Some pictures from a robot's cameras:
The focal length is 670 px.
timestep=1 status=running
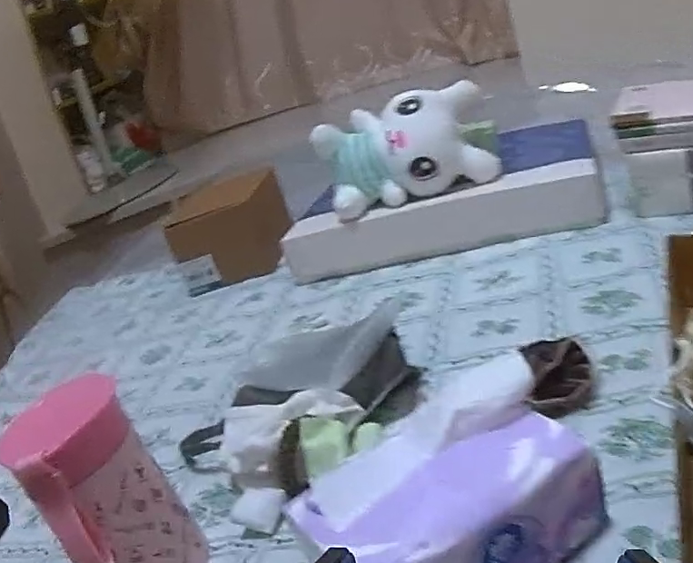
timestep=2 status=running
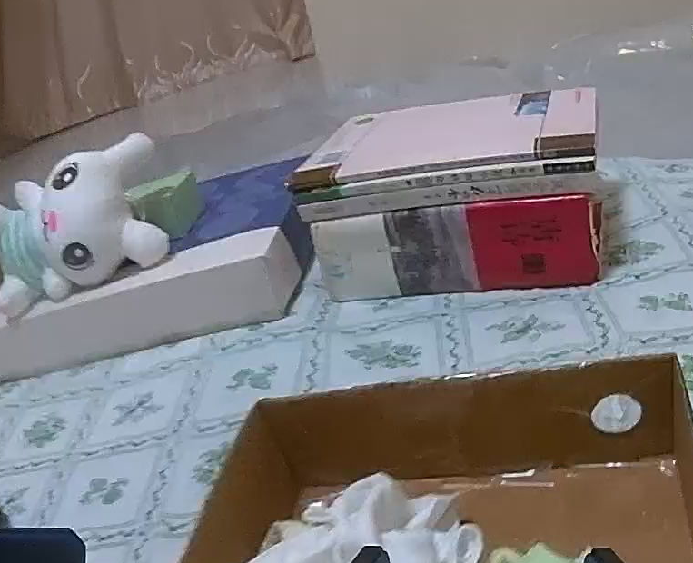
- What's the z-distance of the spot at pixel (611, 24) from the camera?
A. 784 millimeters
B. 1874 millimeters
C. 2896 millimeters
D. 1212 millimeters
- D. 1212 millimeters
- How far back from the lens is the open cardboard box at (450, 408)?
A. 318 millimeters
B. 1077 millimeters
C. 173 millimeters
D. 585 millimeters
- A. 318 millimeters
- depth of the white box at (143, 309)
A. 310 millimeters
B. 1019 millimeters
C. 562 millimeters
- C. 562 millimeters
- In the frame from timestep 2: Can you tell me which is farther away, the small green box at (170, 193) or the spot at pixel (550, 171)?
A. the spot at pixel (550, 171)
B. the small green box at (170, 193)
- B. the small green box at (170, 193)
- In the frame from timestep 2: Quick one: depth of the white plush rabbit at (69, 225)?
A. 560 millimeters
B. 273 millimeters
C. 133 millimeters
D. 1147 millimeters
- A. 560 millimeters
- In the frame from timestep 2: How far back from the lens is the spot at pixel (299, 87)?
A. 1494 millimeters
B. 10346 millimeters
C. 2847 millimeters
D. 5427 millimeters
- A. 1494 millimeters
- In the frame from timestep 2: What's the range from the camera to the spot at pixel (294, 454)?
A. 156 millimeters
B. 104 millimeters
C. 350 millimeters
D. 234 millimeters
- C. 350 millimeters
